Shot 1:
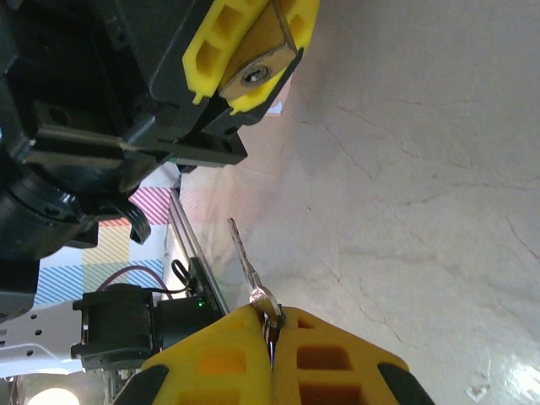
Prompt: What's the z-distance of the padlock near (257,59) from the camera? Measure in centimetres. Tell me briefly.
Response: Looks like 10.5 cm.

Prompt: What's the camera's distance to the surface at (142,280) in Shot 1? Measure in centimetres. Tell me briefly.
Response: Roughly 73.4 cm.

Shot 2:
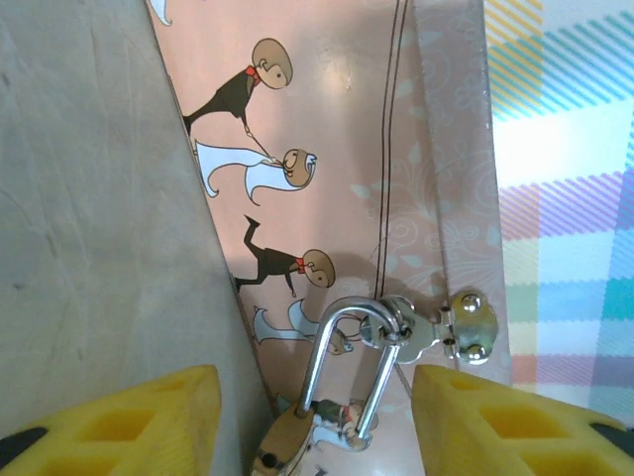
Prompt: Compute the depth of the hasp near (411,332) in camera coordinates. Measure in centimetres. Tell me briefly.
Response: That's 12.1 cm.

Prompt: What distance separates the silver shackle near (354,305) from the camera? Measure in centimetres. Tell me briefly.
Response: The depth is 12.0 cm.

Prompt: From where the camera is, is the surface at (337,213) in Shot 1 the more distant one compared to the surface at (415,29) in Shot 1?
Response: Yes

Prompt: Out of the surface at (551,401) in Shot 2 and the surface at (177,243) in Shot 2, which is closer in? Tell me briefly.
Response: The surface at (551,401) in Shot 2 is in front.

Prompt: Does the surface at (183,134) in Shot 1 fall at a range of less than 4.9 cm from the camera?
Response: No

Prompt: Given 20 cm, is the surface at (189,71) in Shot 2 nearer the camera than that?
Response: Yes

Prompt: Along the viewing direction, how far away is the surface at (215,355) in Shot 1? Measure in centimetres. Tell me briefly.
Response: 7.1 cm from the camera.

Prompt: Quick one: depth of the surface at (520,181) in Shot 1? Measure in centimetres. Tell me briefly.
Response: It's about 11.7 cm away.

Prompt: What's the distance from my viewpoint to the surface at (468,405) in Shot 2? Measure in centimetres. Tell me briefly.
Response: Estimated at 7.0 cm.

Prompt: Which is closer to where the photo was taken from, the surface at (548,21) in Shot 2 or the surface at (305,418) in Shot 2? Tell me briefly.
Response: The surface at (305,418) in Shot 2, it seems.

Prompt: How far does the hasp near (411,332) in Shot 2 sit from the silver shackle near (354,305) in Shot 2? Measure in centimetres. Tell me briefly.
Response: Roughly 2.0 cm in a straight line.

